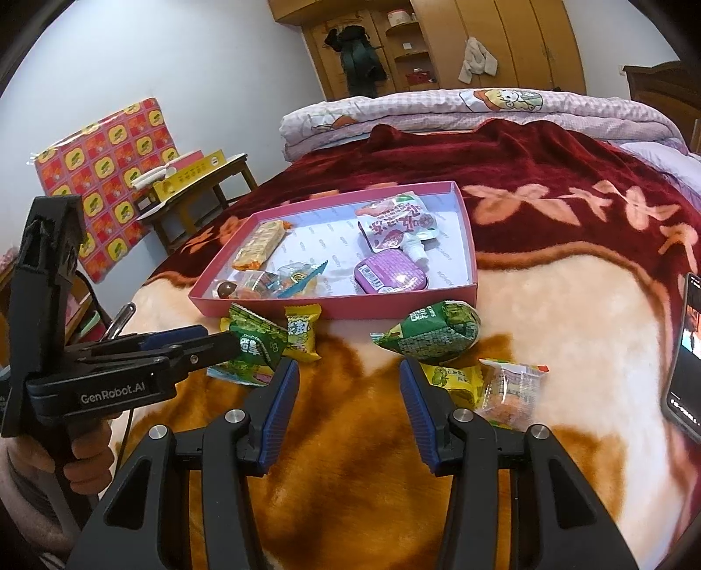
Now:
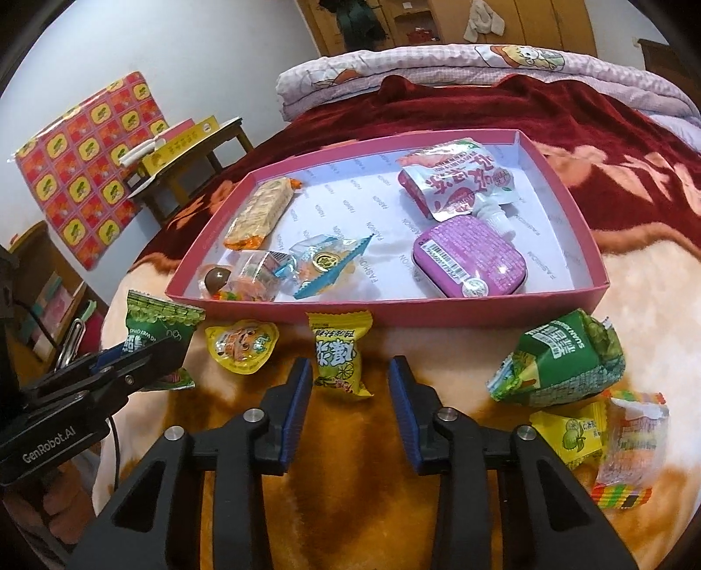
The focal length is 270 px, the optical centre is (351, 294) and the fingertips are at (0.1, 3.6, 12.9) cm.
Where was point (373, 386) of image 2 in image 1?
[321, 352]
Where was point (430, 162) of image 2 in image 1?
[376, 212]
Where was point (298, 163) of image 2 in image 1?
[291, 209]
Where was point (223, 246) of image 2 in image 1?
[231, 267]
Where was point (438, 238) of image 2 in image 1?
[370, 263]
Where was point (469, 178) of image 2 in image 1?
[399, 223]
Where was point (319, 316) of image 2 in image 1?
[291, 308]
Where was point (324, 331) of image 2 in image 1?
[292, 316]
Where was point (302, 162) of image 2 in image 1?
[293, 209]
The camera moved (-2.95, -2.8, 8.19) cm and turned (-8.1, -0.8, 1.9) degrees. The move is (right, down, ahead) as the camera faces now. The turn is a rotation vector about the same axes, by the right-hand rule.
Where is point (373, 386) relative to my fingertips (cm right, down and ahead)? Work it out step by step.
Match in image 1: (321, 352)
Lens distortion: small
With the camera's turn undone = (321, 352) rotated by (8.1, 0.8, -1.9) degrees = (327, 314)
Disparity in y = 314 − 386 = -72 px
Pixels from centre = 314 − 294 = 20 px
Depth = (focal length × move down − pixels from centre × move ahead) / disparity = (270 × (-2.8) − 20 × 8.19) / (-72) = (-756 − 163.8) / (-72) = -919.8 / (-72) = 12.8 cm
Right of the camera = (x − centre x) × depth / focal length = (373 − 351) × 12.8 / 270 = 1.0 cm
Down from the camera = (y − centre y) × depth / focal length = (386 − 294) × 12.8 / 270 = 4.4 cm
From the fingertips = (right, down, depth) − fingertips = (1.0, 4.4, 12.8) − (0.1, 3.6, 12.9) = (0.9, 0.8, -0.1) cm
Would closing now pinch that exact spot? yes
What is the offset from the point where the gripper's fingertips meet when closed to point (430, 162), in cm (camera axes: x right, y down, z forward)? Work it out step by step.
Match in image 1: (376, 212)
Lens distortion: too large to triangulate
Depth by eye ≈ 16.5 cm
Right of the camera ≈ 5.4 cm
Down from the camera ≈ -9.2 cm
From the fingertips = (right, down, depth) − fingertips = (5.4, -9.2, 16.5) − (0.1, 3.6, 12.9) = (5.3, -12.8, 3.6) cm
Would closing now pinch that exact spot? no
